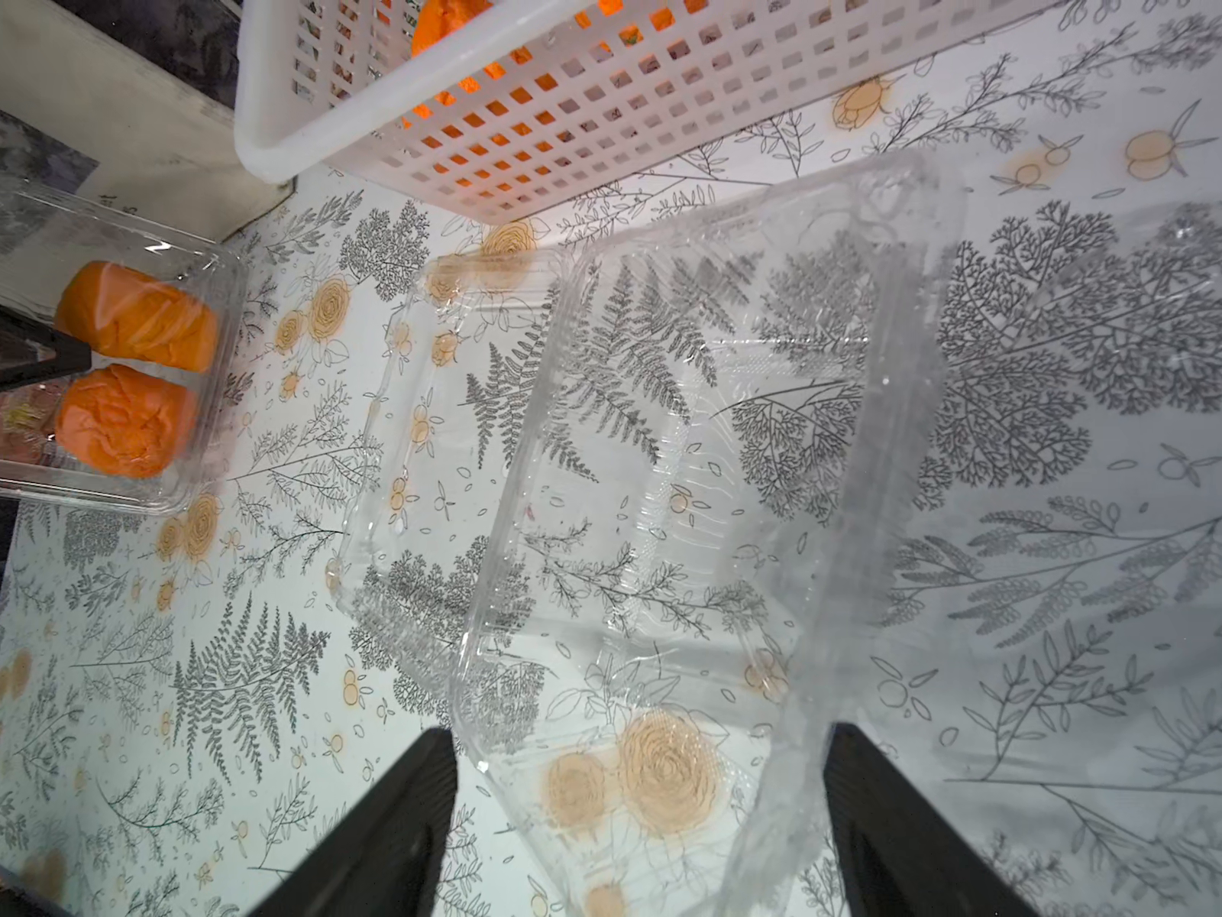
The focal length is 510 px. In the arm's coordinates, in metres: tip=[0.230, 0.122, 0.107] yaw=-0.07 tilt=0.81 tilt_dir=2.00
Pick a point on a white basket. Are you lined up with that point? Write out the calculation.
White basket: pixel (583, 106)
Going straight down, the gripper lands at: (761, 676)
Gap right in the picture: about -0.045 m
Gap up in the picture: about 0.193 m
Picture right, in the arm's axes = (cos(yaw), sin(yaw)) = (cos(-0.07), sin(-0.07)) = (0.998, -0.070)
Picture up, in the arm's axes = (-sin(yaw), cos(yaw)) = (0.070, 0.998)
Move = gap right * picture right + gap up * picture up = -0.045 * (0.998, -0.070) + 0.193 * (0.070, 0.998) = (-0.031, 0.196) m
Goal = tip + move = (0.230, 0.122) + (-0.031, 0.196) = (0.199, 0.318) m
Length of the move = sqrt((-0.031)^2 + 0.196^2) = 0.198 m
Lined up (within 0.02 m)? 0.198 >= 0.02, so no
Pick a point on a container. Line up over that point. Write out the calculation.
Container: pixel (741, 351)
Going straight down, the gripper lands at: (761, 676)
Gap right in the picture: about -0.002 m
Gap up in the picture: about 0.115 m
Picture right, in the arm's axes = (cos(yaw), sin(yaw)) = (cos(-0.07), sin(-0.07)) = (0.998, -0.070)
Picture up, in the arm's axes = (-sin(yaw), cos(yaw)) = (0.070, 0.998)
Move = gap right * picture right + gap up * picture up = -0.002 * (0.998, -0.070) + 0.115 * (0.070, 0.998) = (0.006, 0.115) m
Goal = tip + move = (0.230, 0.122) + (0.006, 0.115) = (0.236, 0.237) m
Length of the move = sqrt(0.006^2 + 0.115^2) = 0.115 m
Lined up before moving (within 0.02 m)? 0.115 >= 0.02, so no
